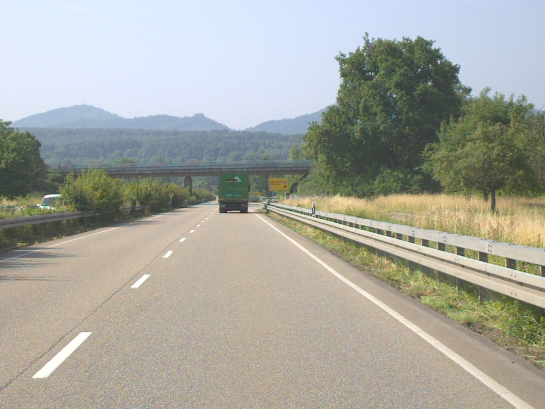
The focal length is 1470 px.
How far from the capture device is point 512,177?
77.4 meters

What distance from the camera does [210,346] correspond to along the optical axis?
48.0 ft

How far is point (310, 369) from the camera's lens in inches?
507

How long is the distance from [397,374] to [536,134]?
223 feet

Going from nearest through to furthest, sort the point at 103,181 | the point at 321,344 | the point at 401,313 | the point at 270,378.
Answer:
the point at 270,378
the point at 321,344
the point at 401,313
the point at 103,181

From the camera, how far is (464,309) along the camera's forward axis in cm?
2005

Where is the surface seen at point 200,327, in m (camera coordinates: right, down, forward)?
(-0.82, 1.40, 16.81)

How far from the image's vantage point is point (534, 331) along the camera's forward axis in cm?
1597

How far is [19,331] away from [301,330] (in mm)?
3125

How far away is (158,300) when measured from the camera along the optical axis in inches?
818

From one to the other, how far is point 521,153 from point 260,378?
6665 centimetres

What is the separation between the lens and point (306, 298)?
2132cm

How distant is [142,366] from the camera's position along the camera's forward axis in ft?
42.6

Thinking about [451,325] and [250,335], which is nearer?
[250,335]

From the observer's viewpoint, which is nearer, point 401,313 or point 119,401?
point 119,401

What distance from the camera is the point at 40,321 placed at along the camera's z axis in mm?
17285

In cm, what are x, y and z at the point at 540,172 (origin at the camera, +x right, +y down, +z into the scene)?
(1439, -170, 7917)

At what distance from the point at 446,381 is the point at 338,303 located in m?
8.30

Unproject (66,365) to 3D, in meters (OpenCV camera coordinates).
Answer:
(-1.82, 1.41, 12.93)

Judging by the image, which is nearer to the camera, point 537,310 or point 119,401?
point 119,401

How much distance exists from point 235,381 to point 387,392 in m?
1.29

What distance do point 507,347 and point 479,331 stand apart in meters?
1.79

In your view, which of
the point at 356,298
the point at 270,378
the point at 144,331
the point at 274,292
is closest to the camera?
the point at 270,378
